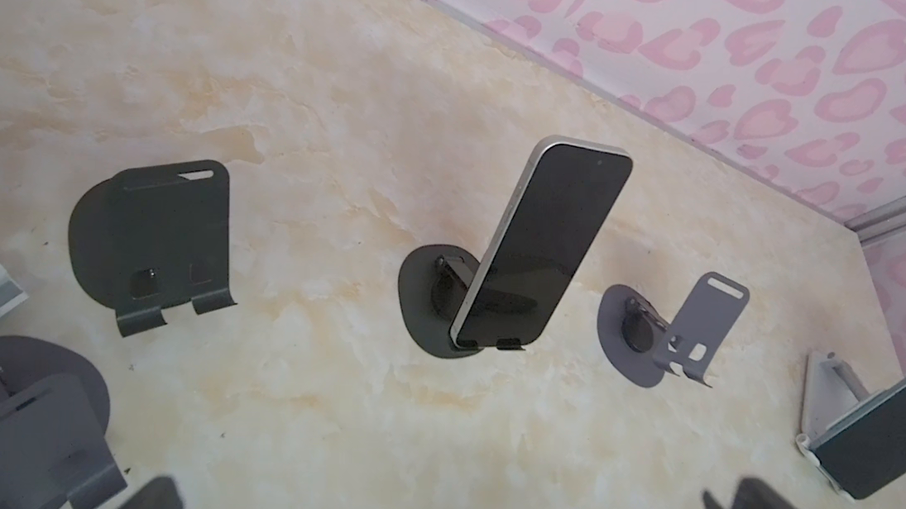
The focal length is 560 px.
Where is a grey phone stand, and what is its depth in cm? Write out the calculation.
Position in the image: (662, 346)
Endpoints: (598, 333), (731, 327)
Size in the image = sqrt((731 - 598)^2 + (333 - 327)^2) = 133 px
Real size: about 10.6 cm
Distance = focal length * real size / size in the image = 560 * 10.6 / 133 = 44.6 cm
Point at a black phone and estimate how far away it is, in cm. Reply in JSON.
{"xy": [573, 178], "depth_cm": 31.5}
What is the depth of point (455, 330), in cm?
35.3
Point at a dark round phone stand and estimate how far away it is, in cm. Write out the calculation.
Position in the image: (430, 284)
Endpoints: (436, 244), (440, 356)
Size in the image = sqrt((440 - 436)^2 + (356 - 244)^2) = 112 px
Real size: about 7.9 cm
Distance = focal length * real size / size in the image = 560 * 7.9 / 112 = 39.5 cm
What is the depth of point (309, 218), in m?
0.39
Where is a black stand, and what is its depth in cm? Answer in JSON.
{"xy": [149, 222], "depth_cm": 27.8}
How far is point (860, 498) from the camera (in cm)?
53.9
